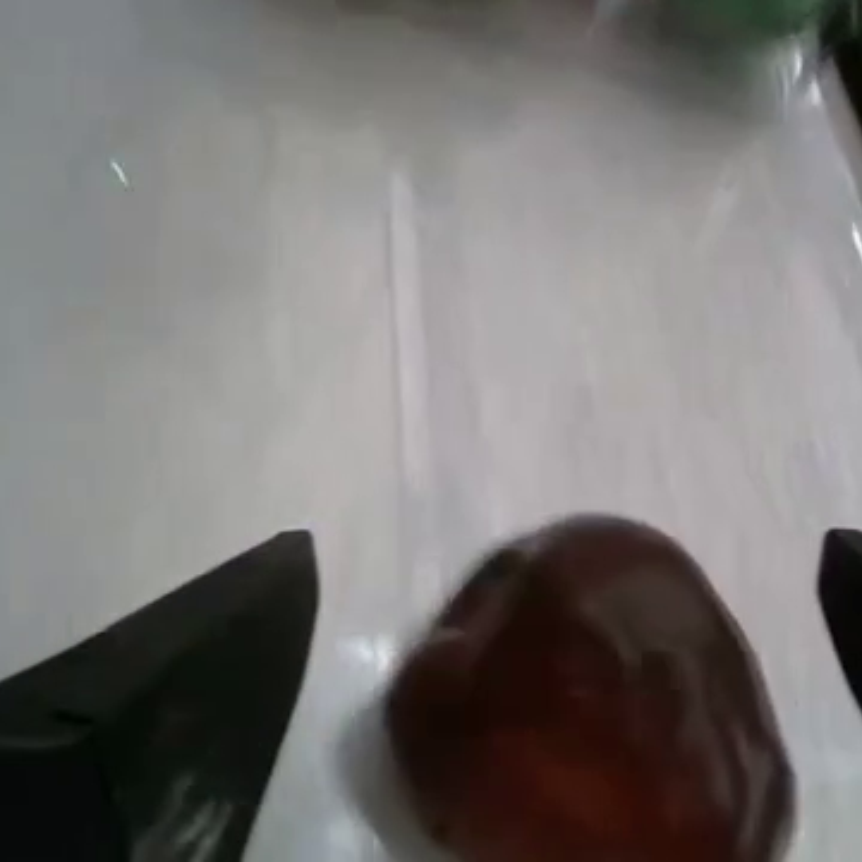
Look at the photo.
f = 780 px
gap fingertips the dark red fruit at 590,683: 1.2 inches
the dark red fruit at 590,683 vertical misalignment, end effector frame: 1.1 inches down
